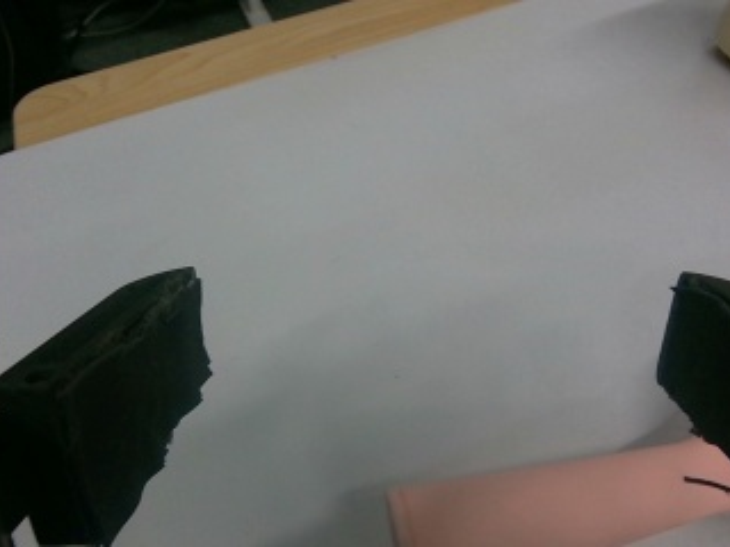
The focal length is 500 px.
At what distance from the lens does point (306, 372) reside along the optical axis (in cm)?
18.7

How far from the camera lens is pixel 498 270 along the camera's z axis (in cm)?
20.7

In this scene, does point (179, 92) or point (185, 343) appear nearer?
point (185, 343)

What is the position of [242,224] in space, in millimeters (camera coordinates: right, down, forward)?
(-57, -23, 232)

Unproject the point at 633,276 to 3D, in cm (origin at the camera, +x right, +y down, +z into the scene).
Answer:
(11.1, 0.1, 20.1)

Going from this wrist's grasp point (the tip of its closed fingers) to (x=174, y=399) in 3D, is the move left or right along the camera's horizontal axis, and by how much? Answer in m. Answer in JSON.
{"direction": "left", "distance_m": 0.046}

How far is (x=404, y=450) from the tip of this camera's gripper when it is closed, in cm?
7.8

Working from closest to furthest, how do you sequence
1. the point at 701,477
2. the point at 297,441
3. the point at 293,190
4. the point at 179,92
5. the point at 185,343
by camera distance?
the point at 185,343
the point at 701,477
the point at 297,441
the point at 293,190
the point at 179,92

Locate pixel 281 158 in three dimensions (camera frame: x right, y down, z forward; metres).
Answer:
(-0.043, -0.060, 0.257)

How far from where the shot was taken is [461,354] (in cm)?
18.7

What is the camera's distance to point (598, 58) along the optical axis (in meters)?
0.289

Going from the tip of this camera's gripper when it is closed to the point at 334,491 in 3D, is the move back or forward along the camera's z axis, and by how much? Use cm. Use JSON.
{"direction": "forward", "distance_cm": 5.0}

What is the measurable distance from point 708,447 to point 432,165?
0.165 metres

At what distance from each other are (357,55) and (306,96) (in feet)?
0.161

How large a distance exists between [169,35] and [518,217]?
163.5cm

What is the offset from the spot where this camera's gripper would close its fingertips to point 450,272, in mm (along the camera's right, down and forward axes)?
(21, -7, 97)

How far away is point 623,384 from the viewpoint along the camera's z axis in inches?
6.91

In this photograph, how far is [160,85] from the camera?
33.5 cm

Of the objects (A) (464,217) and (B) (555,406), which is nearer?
(B) (555,406)

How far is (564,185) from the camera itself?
0.762ft

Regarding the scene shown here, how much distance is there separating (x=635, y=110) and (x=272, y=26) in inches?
10.27

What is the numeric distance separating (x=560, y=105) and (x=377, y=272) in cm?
14.7

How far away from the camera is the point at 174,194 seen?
0.808 ft

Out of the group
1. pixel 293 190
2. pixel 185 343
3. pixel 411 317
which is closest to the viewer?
pixel 185 343

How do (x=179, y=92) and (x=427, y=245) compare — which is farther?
(x=179, y=92)

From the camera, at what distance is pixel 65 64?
1.379 meters

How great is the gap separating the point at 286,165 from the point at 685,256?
18.9 cm
